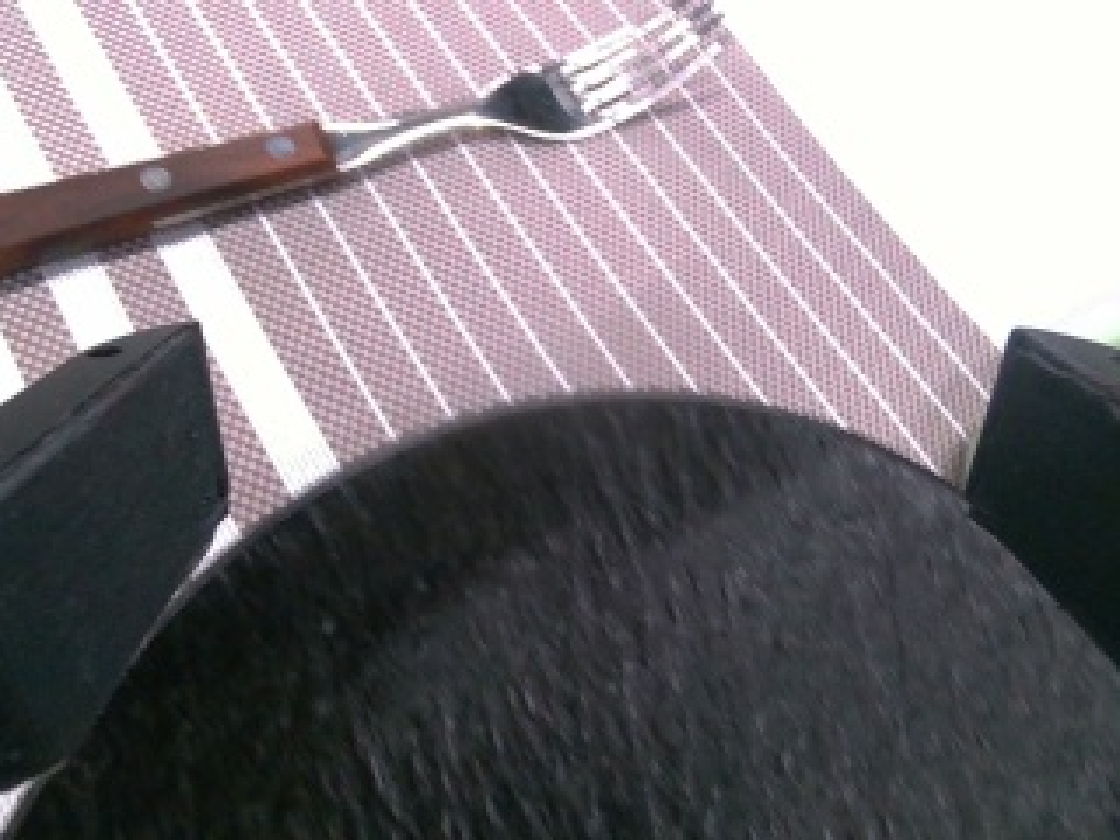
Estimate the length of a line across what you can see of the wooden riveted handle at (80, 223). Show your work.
True size ~ 1.4 cm
Opposite edges: (70, 180), (86, 248)
Apparent size = sqrt((86 - 70)**2 + (248 - 180)**2) = 70 px
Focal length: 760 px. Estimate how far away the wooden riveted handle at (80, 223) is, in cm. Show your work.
Distance = focal length * true size / apparent size = 760 * 1.4 / 70 = 15.2 cm
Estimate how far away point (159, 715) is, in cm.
11.2
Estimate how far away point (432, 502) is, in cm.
12.9
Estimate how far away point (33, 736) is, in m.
0.061
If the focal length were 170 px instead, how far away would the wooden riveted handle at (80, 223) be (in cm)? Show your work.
Distance = focal length * true size / apparent size = 170 * 1.4 / 70 = 3.4 cm
